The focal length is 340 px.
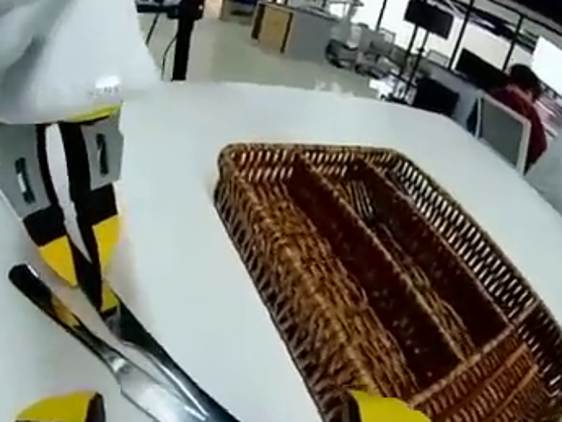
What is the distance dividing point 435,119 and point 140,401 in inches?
39.84

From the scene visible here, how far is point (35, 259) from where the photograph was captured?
0.205 metres

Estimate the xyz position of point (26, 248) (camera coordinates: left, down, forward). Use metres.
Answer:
(0.192, 0.026, 0.209)

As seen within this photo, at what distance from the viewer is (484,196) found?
569mm

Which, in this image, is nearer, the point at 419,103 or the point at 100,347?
the point at 100,347

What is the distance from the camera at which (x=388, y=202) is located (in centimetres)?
35.2

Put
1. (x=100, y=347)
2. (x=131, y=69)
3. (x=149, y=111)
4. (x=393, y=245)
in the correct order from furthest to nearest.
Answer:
(x=149, y=111)
(x=393, y=245)
(x=100, y=347)
(x=131, y=69)

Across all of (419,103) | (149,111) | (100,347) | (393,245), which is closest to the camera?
(100,347)

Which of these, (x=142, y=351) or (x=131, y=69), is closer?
(x=131, y=69)

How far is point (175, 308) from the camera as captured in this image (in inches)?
8.47

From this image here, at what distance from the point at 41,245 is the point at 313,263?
20.7cm

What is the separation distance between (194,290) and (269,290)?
53 mm

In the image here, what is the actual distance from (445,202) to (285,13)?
478.4 cm

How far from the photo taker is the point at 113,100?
11.0 centimetres

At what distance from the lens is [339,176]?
1.314ft

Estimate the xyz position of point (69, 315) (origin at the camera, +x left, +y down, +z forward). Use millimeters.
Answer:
(133, 66, 181)

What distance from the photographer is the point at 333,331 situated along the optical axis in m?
0.180

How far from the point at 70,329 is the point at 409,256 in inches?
11.93

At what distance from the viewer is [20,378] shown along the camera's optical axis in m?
0.134

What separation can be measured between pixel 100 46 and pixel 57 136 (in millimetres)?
306

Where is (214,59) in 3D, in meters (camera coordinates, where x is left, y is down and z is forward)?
(0.704, -1.770, 3.664)

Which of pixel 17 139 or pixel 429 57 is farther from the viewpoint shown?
pixel 429 57

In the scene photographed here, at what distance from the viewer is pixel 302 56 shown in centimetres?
467.3
